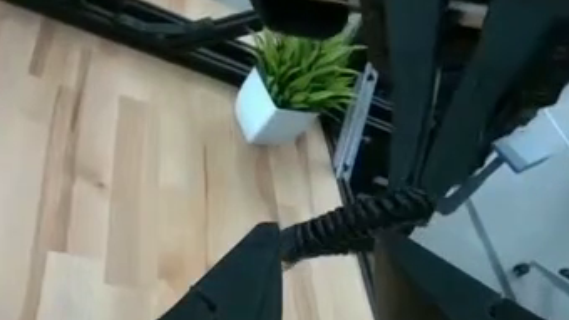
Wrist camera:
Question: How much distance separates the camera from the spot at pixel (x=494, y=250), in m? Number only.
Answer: 2.481

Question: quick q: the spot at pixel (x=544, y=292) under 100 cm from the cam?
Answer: No.

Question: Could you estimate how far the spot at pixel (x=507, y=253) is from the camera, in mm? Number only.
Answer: 2524

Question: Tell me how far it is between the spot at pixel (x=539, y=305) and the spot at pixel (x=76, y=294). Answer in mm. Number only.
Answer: 2411

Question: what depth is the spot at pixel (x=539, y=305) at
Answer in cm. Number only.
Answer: 237.0

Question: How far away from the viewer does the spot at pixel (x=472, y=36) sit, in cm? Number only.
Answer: 19.7

